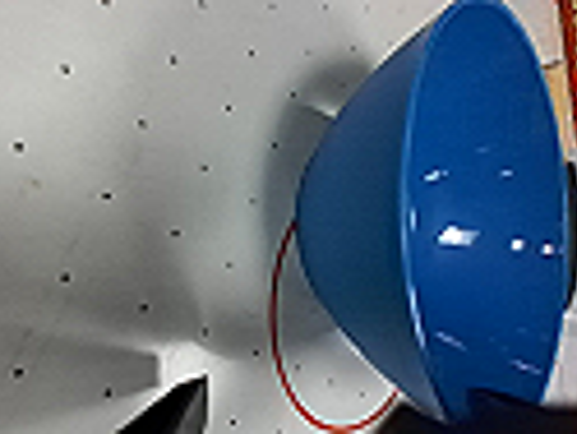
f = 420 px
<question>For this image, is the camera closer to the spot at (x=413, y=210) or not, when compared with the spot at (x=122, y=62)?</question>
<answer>no</answer>
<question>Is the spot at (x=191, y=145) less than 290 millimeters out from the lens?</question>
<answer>yes</answer>
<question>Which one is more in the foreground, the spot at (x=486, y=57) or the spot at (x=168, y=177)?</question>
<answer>I'd say the spot at (x=168, y=177).</answer>
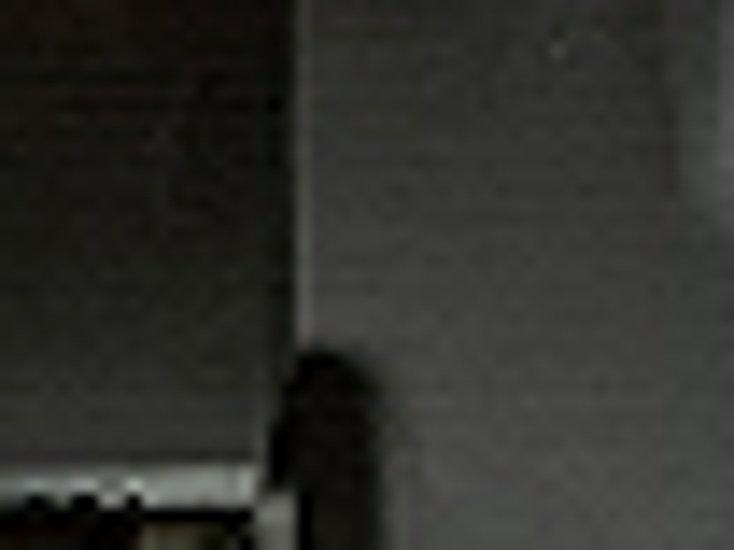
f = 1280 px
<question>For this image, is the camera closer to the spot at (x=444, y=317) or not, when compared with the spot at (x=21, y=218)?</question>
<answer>yes</answer>
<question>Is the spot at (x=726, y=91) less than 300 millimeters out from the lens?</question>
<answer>no</answer>
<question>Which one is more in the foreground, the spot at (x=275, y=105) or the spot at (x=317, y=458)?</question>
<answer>I'd say the spot at (x=317, y=458).</answer>
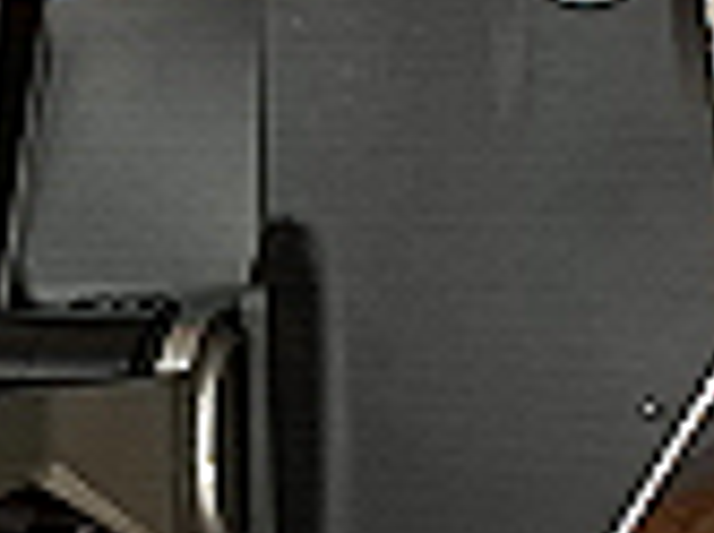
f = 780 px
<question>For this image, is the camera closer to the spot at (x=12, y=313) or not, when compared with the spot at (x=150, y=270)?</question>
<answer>yes</answer>
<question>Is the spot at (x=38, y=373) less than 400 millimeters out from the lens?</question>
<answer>yes</answer>
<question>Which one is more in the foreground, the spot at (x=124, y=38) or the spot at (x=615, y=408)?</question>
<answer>I'd say the spot at (x=615, y=408).</answer>
